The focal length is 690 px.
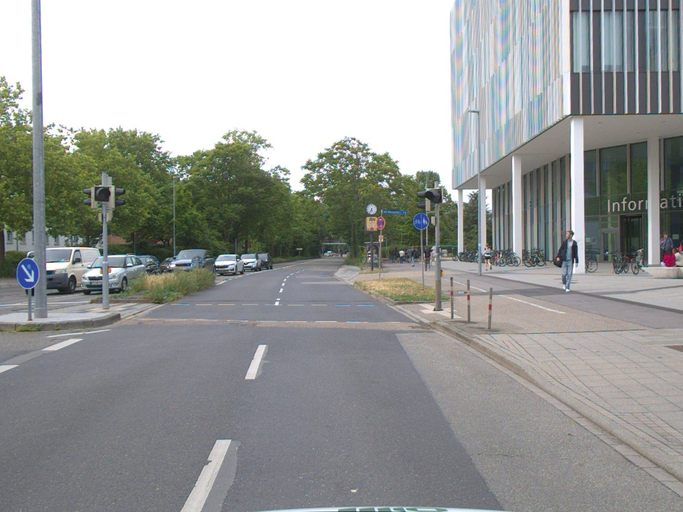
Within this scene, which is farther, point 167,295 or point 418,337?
point 167,295

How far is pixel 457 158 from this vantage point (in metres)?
76.2

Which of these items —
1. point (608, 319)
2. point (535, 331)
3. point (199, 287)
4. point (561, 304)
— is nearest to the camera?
point (535, 331)

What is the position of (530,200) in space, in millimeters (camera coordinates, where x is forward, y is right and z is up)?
(63584, 17533, 4907)

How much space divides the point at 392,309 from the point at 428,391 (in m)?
11.6

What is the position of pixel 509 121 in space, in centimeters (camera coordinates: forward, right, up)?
(4980, 1221, 930)

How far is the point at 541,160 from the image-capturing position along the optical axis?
55.2 m

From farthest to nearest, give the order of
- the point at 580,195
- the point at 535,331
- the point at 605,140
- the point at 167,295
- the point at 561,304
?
1. the point at 605,140
2. the point at 580,195
3. the point at 167,295
4. the point at 561,304
5. the point at 535,331

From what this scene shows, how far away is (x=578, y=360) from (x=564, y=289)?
1504cm

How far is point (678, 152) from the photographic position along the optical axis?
51.5m

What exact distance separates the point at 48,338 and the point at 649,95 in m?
33.5

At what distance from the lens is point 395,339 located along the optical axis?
12893 mm

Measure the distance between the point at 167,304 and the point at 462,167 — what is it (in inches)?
2195

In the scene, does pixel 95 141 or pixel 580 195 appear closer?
pixel 580 195

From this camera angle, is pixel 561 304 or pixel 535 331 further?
pixel 561 304

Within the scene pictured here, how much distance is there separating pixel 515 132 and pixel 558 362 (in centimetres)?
4120

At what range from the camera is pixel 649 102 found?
36.4m

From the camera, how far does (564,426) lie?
621 centimetres

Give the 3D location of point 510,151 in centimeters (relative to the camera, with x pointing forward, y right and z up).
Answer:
(4997, 1231, 728)

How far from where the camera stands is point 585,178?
1459 inches

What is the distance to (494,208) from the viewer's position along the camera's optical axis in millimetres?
77906

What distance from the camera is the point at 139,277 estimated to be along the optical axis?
81.5 ft

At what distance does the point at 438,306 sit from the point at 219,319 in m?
5.81
